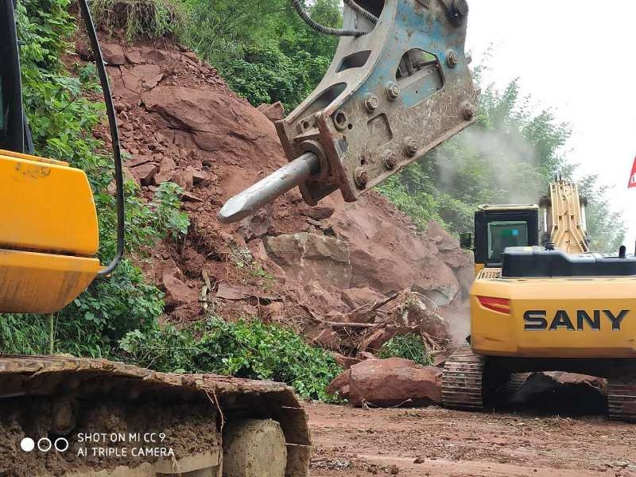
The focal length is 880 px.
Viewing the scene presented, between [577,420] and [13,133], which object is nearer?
[13,133]

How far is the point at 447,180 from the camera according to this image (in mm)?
26016

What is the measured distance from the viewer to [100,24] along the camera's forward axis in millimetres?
15055

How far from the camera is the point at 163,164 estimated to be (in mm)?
13695

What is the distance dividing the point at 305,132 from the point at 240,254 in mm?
8708

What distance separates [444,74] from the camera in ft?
16.8

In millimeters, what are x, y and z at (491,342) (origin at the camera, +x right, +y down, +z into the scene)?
(1720, 1028, 8695)

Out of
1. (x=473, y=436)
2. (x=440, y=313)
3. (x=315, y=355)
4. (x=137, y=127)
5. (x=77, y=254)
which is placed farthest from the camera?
(x=440, y=313)

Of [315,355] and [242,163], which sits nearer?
[315,355]

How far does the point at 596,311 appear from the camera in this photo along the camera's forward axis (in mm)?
8453

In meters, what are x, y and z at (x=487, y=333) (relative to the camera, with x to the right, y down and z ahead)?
(1.68, 0.94, 8.70)

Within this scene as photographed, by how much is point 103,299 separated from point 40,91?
2379 millimetres

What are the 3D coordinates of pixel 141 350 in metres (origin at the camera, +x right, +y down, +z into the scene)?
(-1.93, 1.22, 9.62)

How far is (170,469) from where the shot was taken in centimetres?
336

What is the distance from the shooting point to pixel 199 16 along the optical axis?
18.0m

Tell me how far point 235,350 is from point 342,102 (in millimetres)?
6109

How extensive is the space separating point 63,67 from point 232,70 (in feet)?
23.7

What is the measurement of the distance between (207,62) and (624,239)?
3138 cm

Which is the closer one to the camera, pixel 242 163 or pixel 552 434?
pixel 552 434

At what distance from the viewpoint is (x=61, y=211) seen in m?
3.00

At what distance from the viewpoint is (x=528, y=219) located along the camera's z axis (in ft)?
38.7

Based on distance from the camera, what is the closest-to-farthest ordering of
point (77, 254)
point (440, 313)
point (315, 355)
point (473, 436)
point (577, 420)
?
point (77, 254) → point (473, 436) → point (577, 420) → point (315, 355) → point (440, 313)

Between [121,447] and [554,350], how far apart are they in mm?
6220
